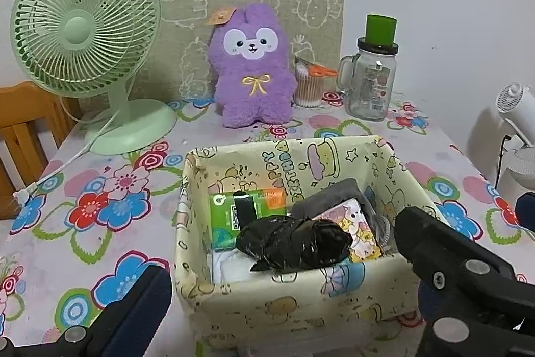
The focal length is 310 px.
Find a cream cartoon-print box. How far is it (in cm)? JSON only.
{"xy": [236, 313], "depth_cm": 17.9}
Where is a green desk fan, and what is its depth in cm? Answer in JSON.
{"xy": [86, 11], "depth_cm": 27.2}
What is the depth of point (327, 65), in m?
0.612
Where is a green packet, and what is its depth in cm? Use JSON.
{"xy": [270, 200], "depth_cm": 29.1}
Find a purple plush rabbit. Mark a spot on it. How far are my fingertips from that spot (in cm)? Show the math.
Where the fingertips would meet: at (292, 262), depth ≈ 13.1 cm
Purple plush rabbit: at (248, 53), depth ≈ 47.1 cm
Forward = object depth − fingertip depth = 47.1 − 13.1 = 34.0 cm
Right of the fingertips ≈ -7.1 cm
Down from the fingertips ≈ -23.9 cm
Straight-line distance = √(forward² + right² + down²) = √(34.0² + (-7.1)² + (-23.9)²) = 42.2 cm
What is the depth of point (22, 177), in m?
0.567
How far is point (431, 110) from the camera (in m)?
0.728
